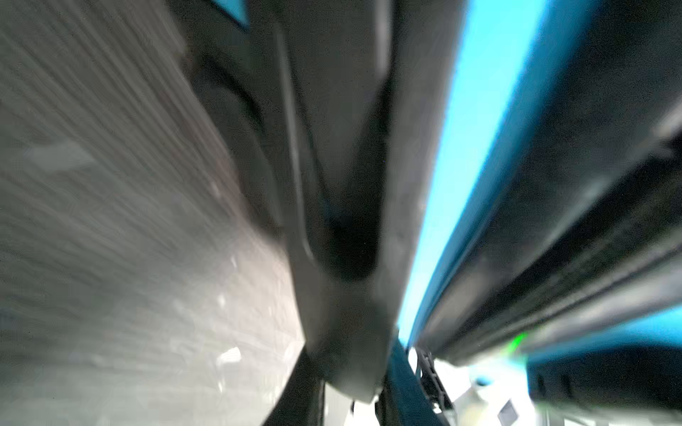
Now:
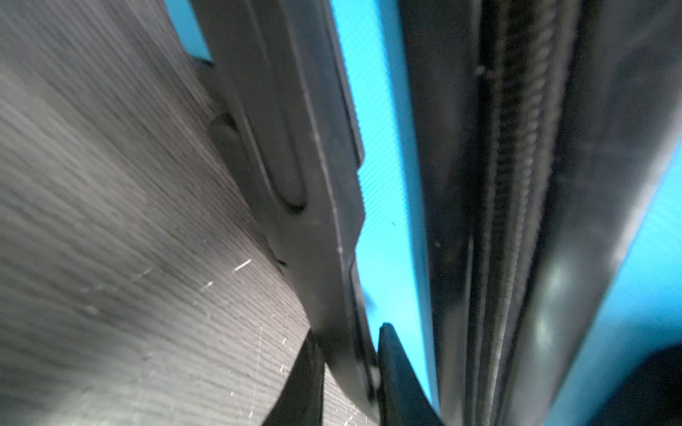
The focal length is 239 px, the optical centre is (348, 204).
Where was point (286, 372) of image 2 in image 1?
[189, 350]
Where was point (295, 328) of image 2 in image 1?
[209, 288]
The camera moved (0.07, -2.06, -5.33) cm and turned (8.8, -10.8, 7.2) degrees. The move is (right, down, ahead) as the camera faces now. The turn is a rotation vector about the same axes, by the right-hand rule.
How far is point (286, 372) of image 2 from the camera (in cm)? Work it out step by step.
Match in image 1: (189, 350)
Lens distortion: small, but non-square pixels can throw off triangulation
Depth ≈ 15.5 cm
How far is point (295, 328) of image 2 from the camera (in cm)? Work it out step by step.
Match in image 1: (209, 288)
Lens distortion: small, but non-square pixels can throw off triangulation
Depth ≈ 15.8 cm
